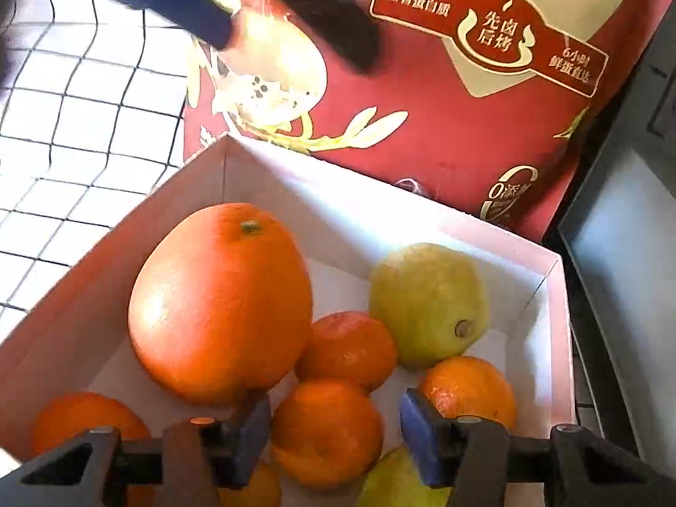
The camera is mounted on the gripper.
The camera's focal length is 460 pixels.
Input: If you start at the orange @ (326, 430) and move toward the box @ (347, 219) in the picture, do you go down or up?
Output: up
Input: If the orange @ (326, 430) were pushed to the box @ (347, 219), would it move closer to the viewer or farther from the viewer?
Output: farther
Input: Estimate the width of the orange @ (326, 430): is it above 6 cm? (Y/N)
Output: N
